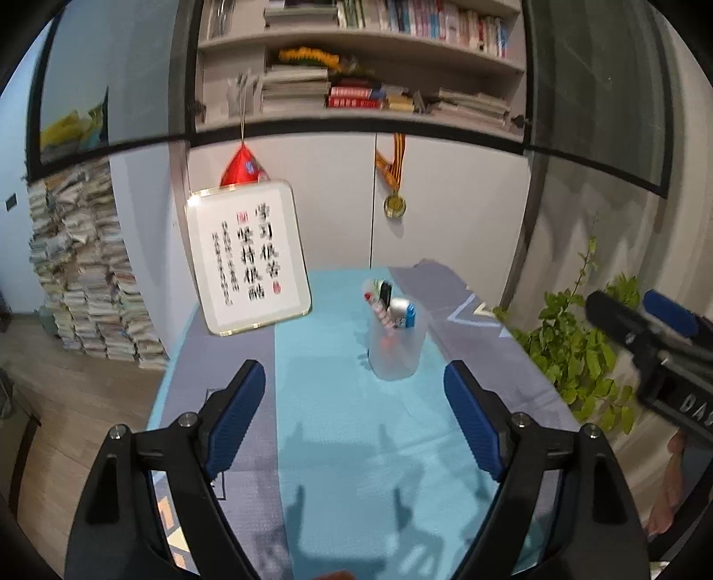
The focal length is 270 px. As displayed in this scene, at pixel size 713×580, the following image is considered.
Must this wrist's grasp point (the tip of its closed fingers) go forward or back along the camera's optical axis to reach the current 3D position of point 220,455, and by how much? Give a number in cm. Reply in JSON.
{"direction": "back", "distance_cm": 6.5}

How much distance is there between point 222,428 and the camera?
2.79 inches

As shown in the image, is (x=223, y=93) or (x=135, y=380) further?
(x=135, y=380)

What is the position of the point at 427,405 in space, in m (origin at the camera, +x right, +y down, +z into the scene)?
(0.089, 0.147, 0.322)

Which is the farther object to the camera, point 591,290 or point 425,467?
point 591,290

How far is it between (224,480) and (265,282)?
12.31 inches

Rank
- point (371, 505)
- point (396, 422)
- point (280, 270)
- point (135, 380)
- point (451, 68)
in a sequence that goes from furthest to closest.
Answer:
point (135, 380)
point (451, 68)
point (280, 270)
point (396, 422)
point (371, 505)

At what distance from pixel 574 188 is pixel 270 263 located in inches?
35.98

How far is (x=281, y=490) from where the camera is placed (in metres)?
0.22

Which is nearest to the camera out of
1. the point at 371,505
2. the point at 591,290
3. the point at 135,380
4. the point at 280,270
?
the point at 371,505

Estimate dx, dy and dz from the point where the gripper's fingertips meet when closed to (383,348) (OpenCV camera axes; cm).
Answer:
(3.1, 3.5, 20.2)

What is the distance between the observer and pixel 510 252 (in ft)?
2.85

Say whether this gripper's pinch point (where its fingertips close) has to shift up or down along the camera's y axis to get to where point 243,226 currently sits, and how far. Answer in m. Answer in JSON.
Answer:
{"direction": "up", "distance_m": 0.142}

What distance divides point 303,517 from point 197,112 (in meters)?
0.88

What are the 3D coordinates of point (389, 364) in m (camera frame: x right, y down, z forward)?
(0.040, 0.094, 0.344)

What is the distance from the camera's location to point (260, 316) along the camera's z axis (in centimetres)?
43.9

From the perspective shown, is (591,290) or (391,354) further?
(591,290)

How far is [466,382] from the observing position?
0.312ft

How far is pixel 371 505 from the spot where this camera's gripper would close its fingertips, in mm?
195

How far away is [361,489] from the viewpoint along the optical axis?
0.23 metres

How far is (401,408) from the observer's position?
12.57 inches

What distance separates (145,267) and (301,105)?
25.74 inches

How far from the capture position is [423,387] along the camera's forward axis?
349 mm

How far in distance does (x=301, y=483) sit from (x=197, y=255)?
364 millimetres

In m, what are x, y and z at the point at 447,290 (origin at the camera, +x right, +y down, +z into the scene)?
(0.189, -0.002, 0.559)

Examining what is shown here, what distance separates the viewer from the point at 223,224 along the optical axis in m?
0.40

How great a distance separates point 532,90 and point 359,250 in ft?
2.62
